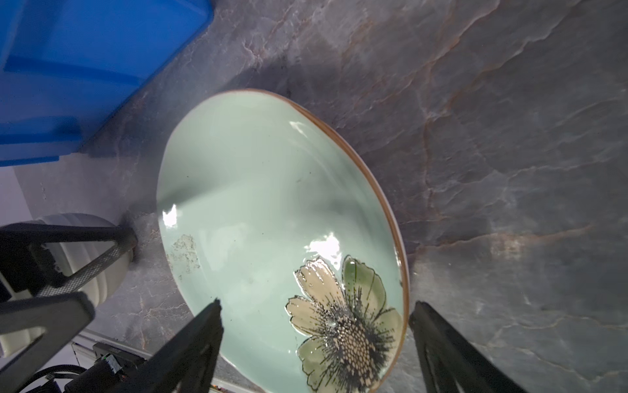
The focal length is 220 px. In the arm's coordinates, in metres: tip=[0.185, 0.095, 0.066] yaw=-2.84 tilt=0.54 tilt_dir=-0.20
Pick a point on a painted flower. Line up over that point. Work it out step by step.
Painted flower: pixel (347, 352)
Where the gripper would land: (345, 269)
Error right in the picture ~ 0.003 m
Error up in the picture ~ -0.050 m
Picture right, in the arm's axes = (cos(yaw), sin(yaw)) = (cos(-2.84), sin(-2.84)) = (-0.955, -0.297)
Picture up, in the arm's axes = (-sin(yaw), cos(yaw)) = (0.297, -0.955)
Move = error right * picture right + error up * picture up = 0.003 * (-0.955, -0.297) + (-0.050) * (0.297, -0.955) = (-0.018, 0.047) m
Target = tip + move = (0.185, 0.095) + (-0.018, 0.047) = (0.167, 0.142) m
Distance to move = sqrt((-0.018)**2 + 0.047**2) = 0.050 m
Lined up before the move (within 0.02 m)? 0.050 >= 0.02, so no
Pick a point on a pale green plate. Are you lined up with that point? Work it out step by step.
Pale green plate: pixel (271, 198)
Where the gripper would land: (345, 269)
Error right in the picture ~ -0.054 m
Error up in the picture ~ 0.032 m
Picture right, in the arm's axes = (cos(yaw), sin(yaw)) = (cos(-2.84), sin(-2.84)) = (-0.955, -0.297)
Picture up, in the arm's axes = (-sin(yaw), cos(yaw)) = (0.297, -0.955)
Move = error right * picture right + error up * picture up = -0.054 * (-0.955, -0.297) + 0.032 * (0.297, -0.955) = (0.061, -0.015) m
Target = tip + move = (0.185, 0.095) + (0.061, -0.015) = (0.246, 0.080) m
Distance to move = sqrt(0.061**2 + (-0.015)**2) = 0.063 m
Lined up (within 0.02 m)? 0.063 >= 0.02, so no
